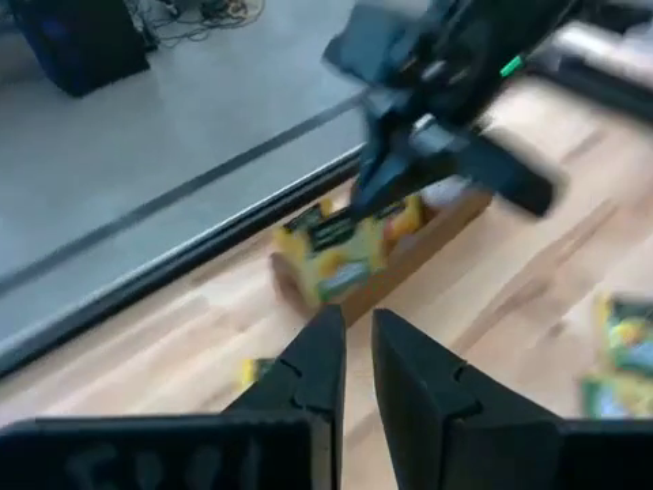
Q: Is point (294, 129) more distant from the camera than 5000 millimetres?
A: no
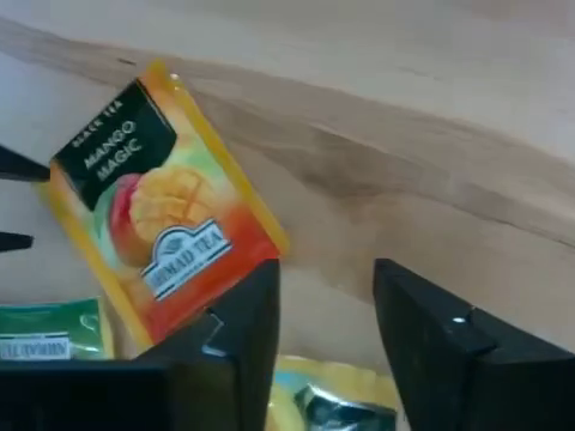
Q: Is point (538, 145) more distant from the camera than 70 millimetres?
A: yes
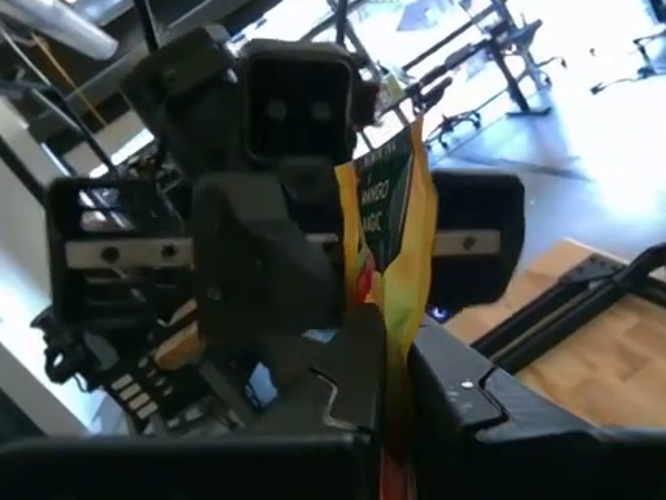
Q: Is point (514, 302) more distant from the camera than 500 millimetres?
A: yes
